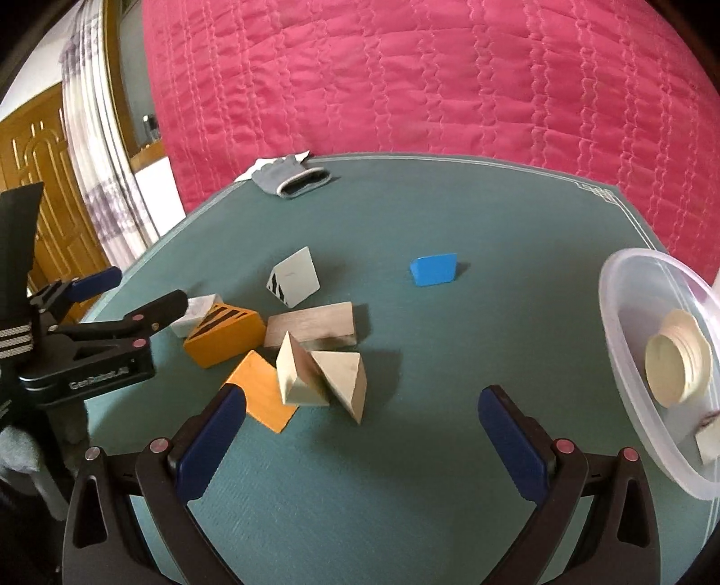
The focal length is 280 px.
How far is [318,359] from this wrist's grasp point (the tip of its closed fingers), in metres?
0.025

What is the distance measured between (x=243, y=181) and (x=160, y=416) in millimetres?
492

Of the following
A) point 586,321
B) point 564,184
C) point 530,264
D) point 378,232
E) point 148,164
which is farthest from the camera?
point 148,164

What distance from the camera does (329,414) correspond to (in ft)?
0.470

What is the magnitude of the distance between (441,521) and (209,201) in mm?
565

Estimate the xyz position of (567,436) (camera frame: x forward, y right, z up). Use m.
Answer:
(0.106, 0.111, -0.071)

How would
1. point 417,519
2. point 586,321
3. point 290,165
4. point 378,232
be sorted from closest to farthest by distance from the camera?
1. point 417,519
2. point 586,321
3. point 378,232
4. point 290,165

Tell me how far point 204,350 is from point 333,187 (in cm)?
29.5

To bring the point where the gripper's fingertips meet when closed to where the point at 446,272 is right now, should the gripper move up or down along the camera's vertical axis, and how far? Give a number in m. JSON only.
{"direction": "up", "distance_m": 0.060}

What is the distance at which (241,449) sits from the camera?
0.433ft

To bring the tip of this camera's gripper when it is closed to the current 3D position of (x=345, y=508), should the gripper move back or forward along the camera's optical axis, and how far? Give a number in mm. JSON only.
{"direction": "back", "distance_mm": 24}

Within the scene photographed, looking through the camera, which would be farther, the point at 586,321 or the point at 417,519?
the point at 586,321

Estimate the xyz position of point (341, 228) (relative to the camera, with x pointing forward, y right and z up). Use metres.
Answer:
(0.282, -0.021, 0.079)

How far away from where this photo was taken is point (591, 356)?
13.5 cm

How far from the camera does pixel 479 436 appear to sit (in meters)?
0.121

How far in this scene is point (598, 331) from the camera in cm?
14.6

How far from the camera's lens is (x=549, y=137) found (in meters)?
0.343

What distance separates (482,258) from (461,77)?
0.381 metres

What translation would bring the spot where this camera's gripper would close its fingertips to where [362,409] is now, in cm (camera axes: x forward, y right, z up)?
(1.1, 0.0, -1.9)

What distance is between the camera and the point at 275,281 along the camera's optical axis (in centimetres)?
19.8

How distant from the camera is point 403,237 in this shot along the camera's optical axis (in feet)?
0.837

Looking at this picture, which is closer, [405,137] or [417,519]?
[417,519]

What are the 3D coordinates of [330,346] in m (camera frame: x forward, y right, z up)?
(0.172, -0.019, -0.026)

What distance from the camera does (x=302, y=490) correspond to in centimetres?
11.4

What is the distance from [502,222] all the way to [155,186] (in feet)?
6.002

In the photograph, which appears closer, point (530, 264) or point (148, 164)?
point (530, 264)

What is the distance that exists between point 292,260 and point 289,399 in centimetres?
9.6
